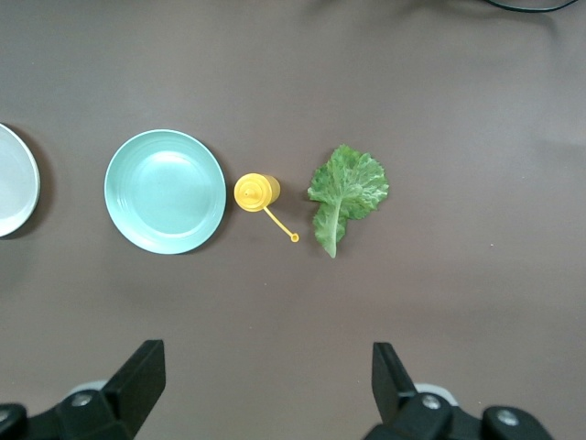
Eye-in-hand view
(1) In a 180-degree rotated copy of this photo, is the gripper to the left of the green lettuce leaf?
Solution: No.
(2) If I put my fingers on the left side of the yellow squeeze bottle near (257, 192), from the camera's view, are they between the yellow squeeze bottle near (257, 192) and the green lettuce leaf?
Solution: No.
